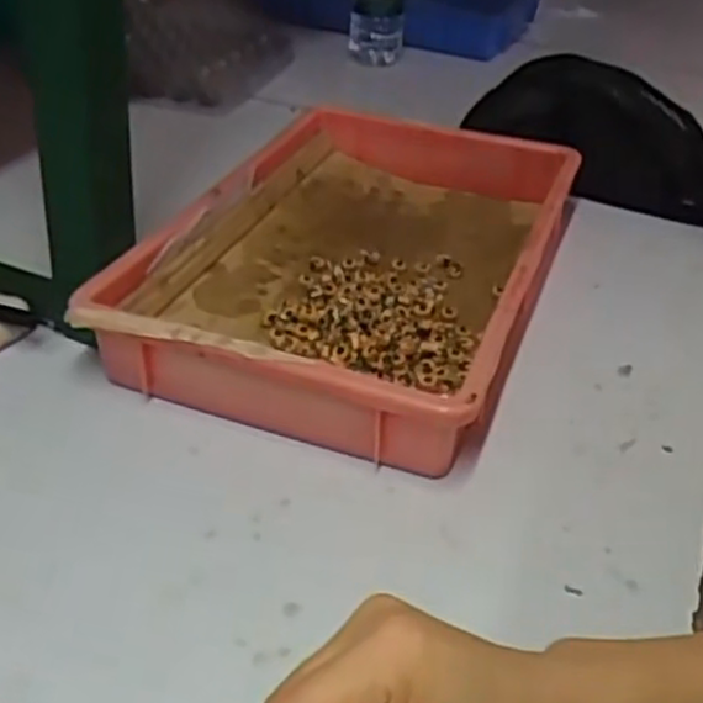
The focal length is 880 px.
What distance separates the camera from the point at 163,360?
0.514 m

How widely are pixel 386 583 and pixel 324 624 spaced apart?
0.038m

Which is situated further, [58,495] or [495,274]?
[495,274]

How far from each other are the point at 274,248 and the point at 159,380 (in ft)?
0.563

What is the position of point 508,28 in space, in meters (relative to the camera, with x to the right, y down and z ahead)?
(0.217, -0.445, 1.168)

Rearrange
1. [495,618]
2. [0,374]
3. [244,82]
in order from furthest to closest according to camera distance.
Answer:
[244,82] → [0,374] → [495,618]

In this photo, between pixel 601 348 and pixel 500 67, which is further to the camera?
pixel 500 67

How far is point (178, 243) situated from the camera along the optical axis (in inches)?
23.47

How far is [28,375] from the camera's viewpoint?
55.4cm

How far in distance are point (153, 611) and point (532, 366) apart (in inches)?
10.96

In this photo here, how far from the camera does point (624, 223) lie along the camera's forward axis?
75.6 centimetres

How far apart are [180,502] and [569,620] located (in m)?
0.206

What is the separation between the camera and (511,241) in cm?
70.6

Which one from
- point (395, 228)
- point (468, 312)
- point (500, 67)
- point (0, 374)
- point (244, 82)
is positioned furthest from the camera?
point (500, 67)

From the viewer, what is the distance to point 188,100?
3.051ft

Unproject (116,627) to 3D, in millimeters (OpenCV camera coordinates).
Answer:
(-107, 125, 421)

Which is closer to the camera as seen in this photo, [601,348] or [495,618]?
[495,618]

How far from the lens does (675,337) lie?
0.615 m

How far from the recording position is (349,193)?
74.8 cm

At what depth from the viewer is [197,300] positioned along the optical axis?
1.952 feet

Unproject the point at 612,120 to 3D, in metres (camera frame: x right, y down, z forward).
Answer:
(0.225, -0.199, 0.734)

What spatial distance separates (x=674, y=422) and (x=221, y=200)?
34.6cm

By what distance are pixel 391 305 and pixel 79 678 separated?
0.298 metres
